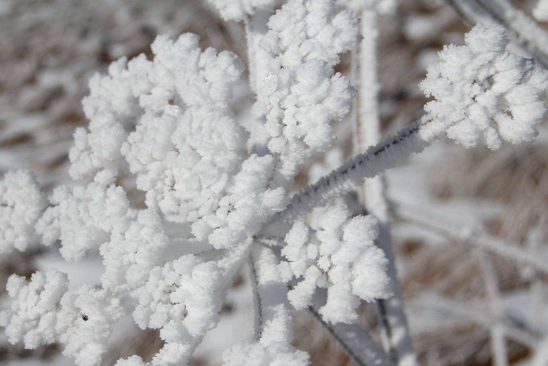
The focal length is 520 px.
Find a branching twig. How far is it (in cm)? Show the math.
Pixel: (354, 173)
Edges: (263, 233), (419, 133)
Span in the image = √((419 - 263)² + (233 - 133)²) = 185 px
Actual span ≈ 3.0 cm
Distance from the camera = focal length · actual span / span in the image = 520 · 3.0 / 185 = 8.4 cm
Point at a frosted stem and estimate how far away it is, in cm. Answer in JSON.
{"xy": [380, 207], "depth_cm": 12.1}
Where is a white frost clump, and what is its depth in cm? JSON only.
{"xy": [484, 91], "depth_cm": 7.2}
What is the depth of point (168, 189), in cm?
8.8
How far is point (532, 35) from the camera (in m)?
0.101
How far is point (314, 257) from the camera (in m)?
0.073
